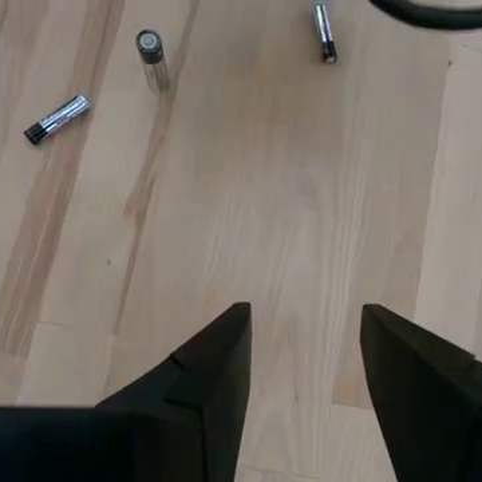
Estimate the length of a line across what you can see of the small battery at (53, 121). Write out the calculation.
Actual size ≈ 4.2 cm
Edges: (28, 139), (85, 99)
Apparent size = √((85 - 28)² + (139 - 99)²) = 70 px
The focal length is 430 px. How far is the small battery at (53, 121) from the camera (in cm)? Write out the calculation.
Distance from the camera = focal length · actual size / apparent size = 430 · 4.2 / 70 = 25.8 cm
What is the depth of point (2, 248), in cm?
25.9
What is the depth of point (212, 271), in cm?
27.6
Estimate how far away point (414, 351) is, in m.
0.077
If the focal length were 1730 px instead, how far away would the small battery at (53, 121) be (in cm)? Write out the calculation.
Distance from the camera = focal length · actual size / apparent size = 1730 · 4.2 / 70 = 103.8 cm
